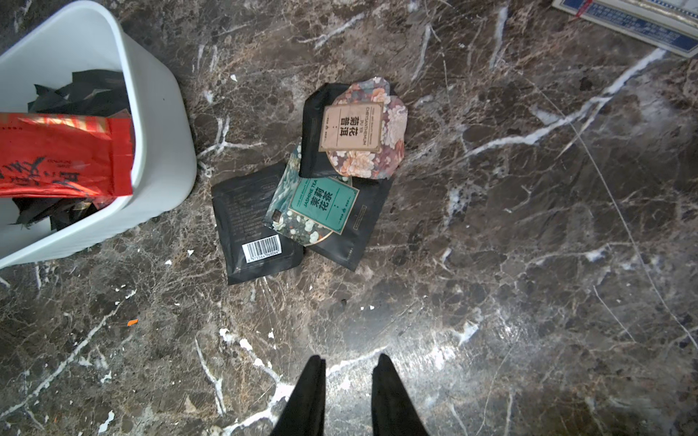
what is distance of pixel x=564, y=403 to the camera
It's about 16.7 centimeters away.
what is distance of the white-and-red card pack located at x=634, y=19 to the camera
It's about 15.8 centimeters away.
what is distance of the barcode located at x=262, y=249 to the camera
It's about 22.0 centimeters away.
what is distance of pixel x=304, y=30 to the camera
It's about 21.8 centimeters away.
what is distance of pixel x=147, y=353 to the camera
It's about 25.1 centimeters away.
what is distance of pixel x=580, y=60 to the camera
It's about 16.9 centimeters away.
